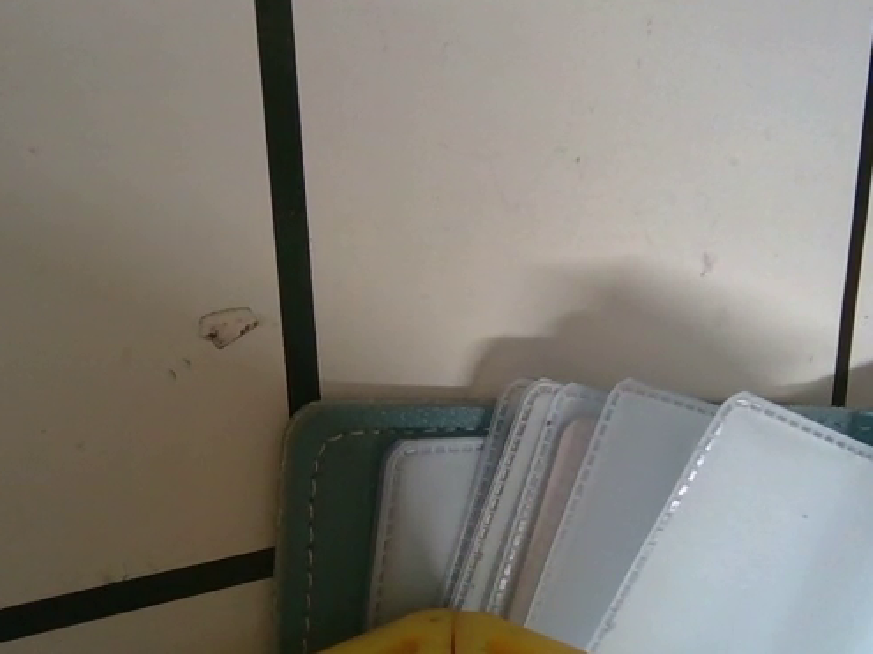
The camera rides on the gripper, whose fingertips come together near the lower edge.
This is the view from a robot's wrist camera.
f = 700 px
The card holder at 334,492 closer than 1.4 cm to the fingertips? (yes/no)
no

